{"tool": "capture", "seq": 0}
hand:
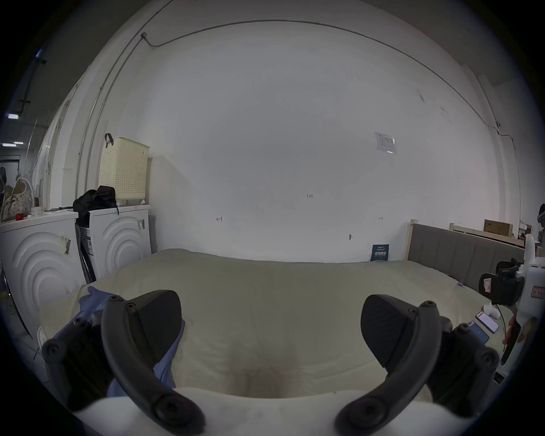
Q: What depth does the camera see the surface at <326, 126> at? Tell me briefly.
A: About 104 cm from the camera.
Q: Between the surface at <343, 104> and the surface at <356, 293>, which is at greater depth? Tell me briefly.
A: The surface at <343, 104>, I'd say.
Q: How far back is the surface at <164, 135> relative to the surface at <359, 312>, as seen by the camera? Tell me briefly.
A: 58 cm behind.
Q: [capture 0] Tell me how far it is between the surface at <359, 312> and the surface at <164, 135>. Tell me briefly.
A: Approximately 177 cm.
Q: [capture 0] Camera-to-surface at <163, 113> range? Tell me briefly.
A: 105 cm, roughly.
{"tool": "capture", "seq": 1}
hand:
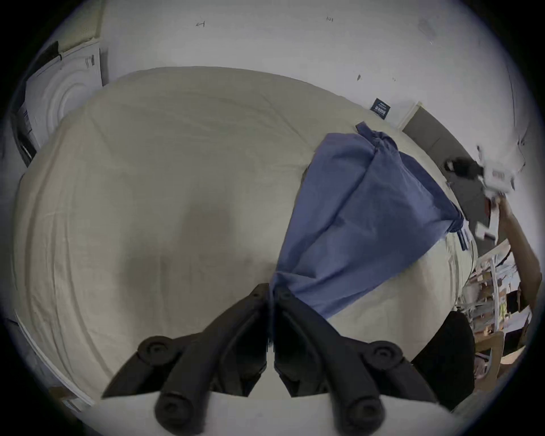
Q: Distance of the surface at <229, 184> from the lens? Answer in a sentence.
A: It's 16 cm away.
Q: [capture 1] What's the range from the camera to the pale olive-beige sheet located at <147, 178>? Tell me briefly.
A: Somewhere near 14 cm.
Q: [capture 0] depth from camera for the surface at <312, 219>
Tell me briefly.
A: 111 cm.
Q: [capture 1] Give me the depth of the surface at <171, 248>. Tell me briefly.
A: Roughly 12 cm.
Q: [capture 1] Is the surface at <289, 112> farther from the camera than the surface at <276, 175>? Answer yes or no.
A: yes
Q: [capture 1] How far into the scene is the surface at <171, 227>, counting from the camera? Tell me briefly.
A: Approximately 13 cm.
